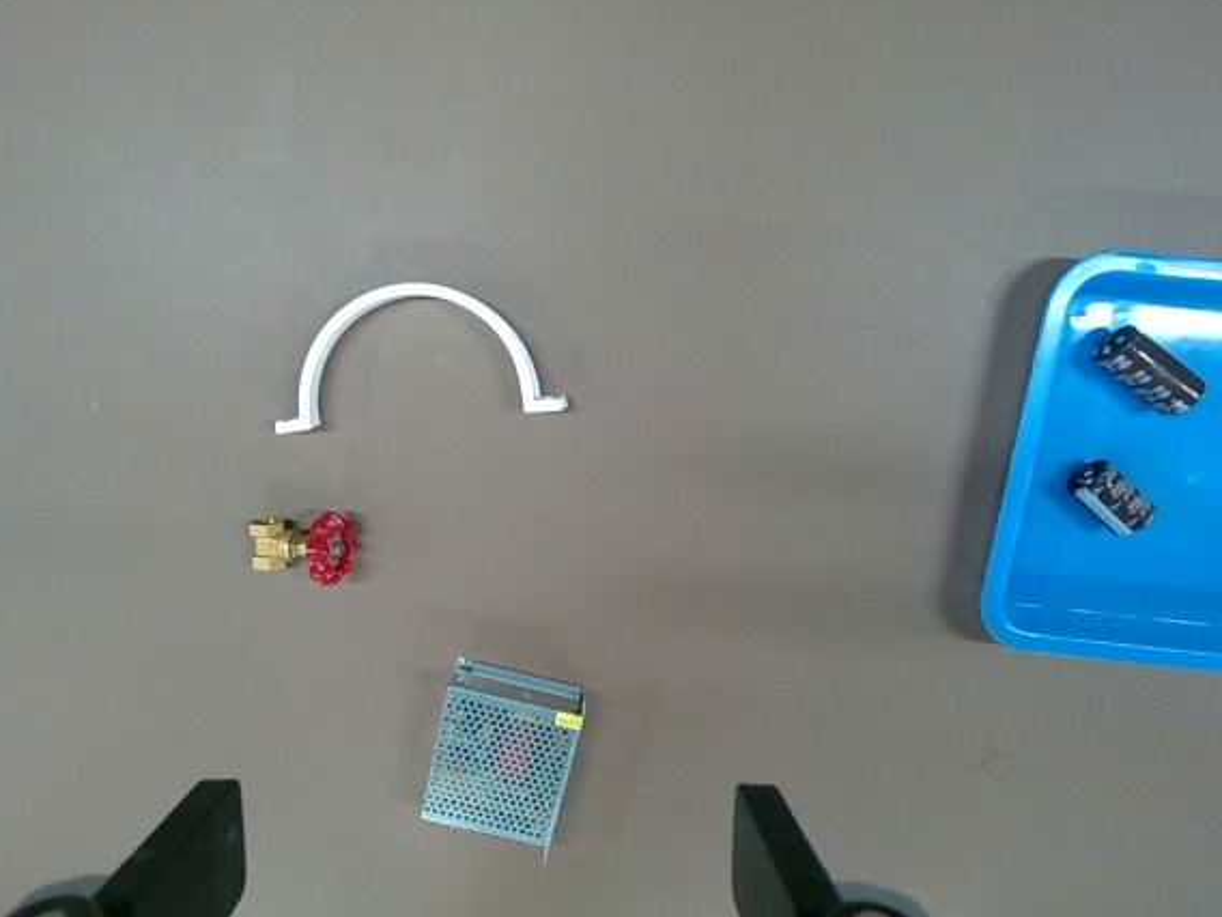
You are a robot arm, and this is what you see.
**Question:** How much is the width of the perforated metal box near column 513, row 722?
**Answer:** Around 0.098 meters

